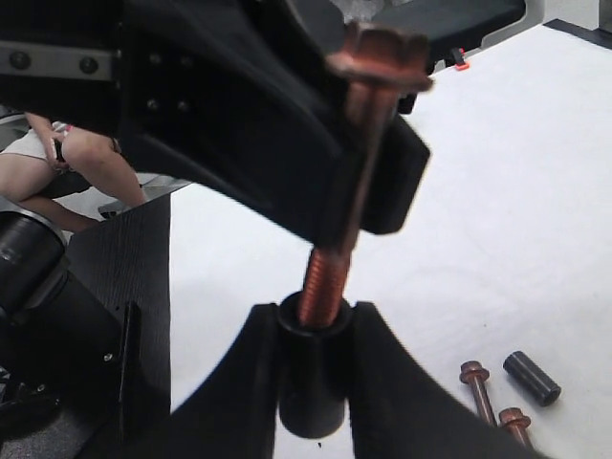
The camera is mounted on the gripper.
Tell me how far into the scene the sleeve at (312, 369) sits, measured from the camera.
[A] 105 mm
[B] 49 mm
A
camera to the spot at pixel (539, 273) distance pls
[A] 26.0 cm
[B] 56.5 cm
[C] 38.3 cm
C
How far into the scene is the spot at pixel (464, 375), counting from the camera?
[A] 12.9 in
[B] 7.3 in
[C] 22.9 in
A
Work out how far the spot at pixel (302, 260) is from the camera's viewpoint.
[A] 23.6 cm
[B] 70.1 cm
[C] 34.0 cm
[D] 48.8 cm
D
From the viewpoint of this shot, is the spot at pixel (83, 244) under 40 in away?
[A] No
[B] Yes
B
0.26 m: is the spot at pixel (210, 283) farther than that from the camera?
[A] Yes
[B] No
A
